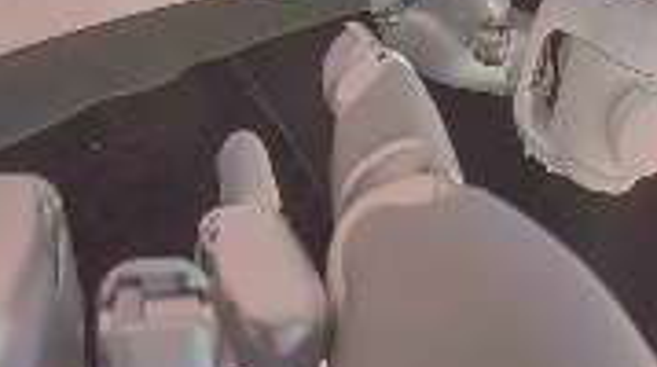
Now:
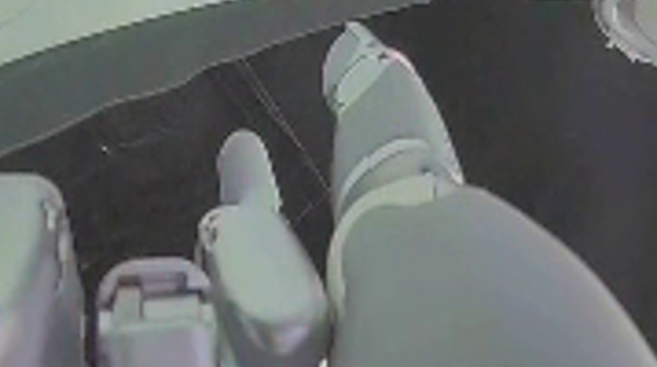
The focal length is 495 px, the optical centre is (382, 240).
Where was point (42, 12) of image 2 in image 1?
[22, 9]
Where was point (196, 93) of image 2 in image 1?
[186, 89]
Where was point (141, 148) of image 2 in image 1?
[130, 145]
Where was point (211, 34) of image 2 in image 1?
[197, 30]
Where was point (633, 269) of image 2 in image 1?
[625, 267]
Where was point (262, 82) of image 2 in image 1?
[254, 79]
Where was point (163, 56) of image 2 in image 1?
[148, 53]
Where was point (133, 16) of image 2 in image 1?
[117, 12]
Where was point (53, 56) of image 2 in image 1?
[34, 53]
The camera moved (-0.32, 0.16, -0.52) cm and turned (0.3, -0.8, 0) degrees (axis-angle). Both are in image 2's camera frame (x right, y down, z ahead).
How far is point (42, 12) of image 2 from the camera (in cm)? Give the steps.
In image 1: (22, 9)
Lens distortion: too large to triangulate
Depth by eye ≈ 18.9 cm
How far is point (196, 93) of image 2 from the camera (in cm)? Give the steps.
In image 1: (186, 89)
Lens distortion: too large to triangulate
Depth by eye ≈ 75.2 cm
